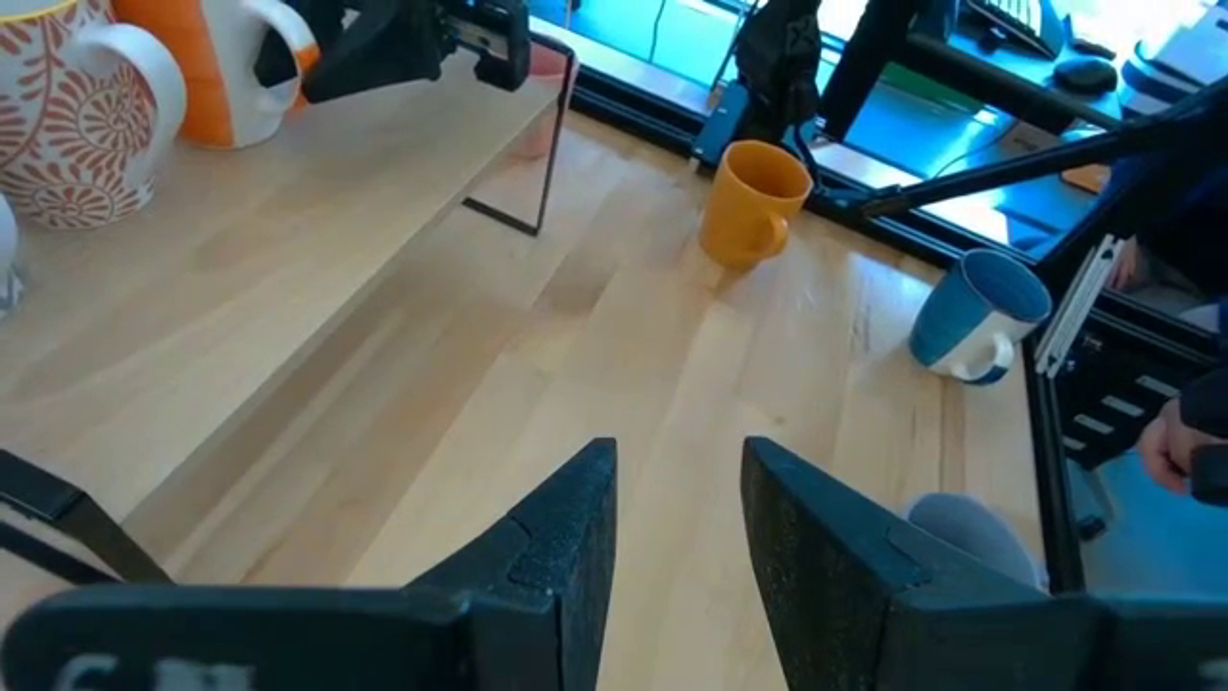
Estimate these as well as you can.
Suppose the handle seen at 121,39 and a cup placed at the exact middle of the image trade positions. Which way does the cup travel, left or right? left
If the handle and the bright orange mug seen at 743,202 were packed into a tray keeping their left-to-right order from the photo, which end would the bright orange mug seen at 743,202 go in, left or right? right
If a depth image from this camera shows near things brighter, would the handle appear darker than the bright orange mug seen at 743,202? no
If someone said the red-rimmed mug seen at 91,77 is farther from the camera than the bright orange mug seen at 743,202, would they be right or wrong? wrong
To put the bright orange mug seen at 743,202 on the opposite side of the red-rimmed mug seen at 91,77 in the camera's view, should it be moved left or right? left
